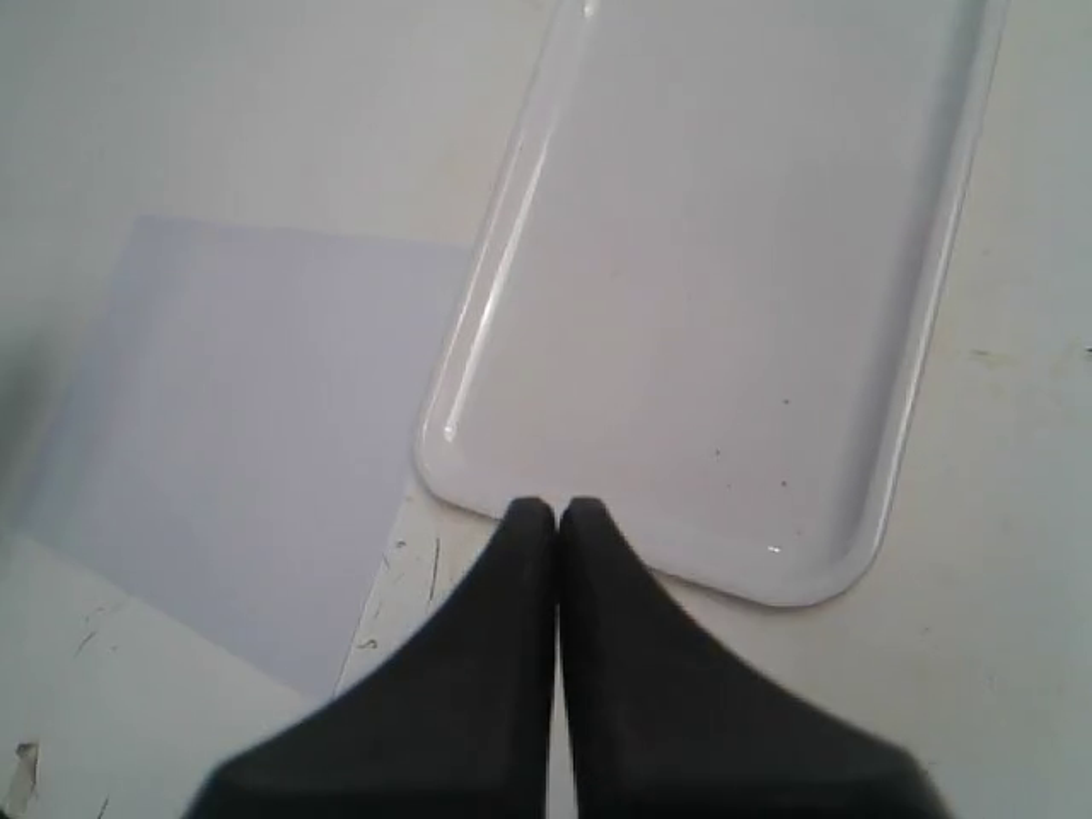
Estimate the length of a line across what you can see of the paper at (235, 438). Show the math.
True span ≈ 20.6 cm
Endpoints: (170, 615), (311, 234)
Span in pixels = √((311 − 170)² + (615 − 234)²) = 406 px
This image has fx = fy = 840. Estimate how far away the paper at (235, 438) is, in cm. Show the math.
Depth = focal length × true span ÷ span in pixels = 840 × 20.6 ÷ 406 = 42.6 cm
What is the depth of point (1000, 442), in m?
0.261
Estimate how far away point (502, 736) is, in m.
0.060
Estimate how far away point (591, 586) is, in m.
0.090
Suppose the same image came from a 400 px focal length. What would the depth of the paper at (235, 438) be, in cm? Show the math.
Depth = focal length × true span ÷ span in pixels = 400 × 20.6 ÷ 406 = 20.3 cm
